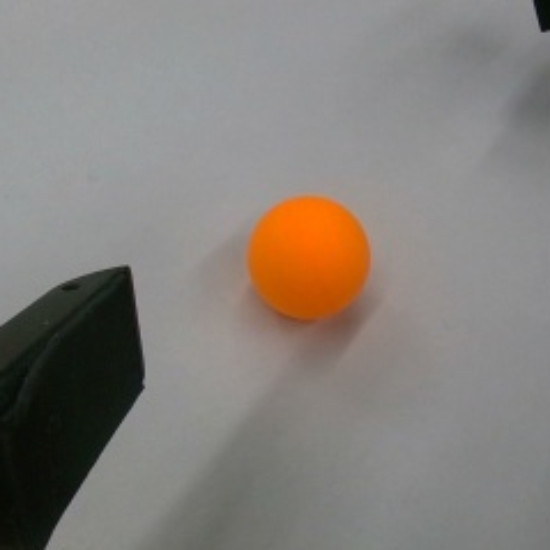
Any idea how wide the orange ball is?
about 3.8 centimetres
camera to the orange ball distance pls
about 15.0 centimetres
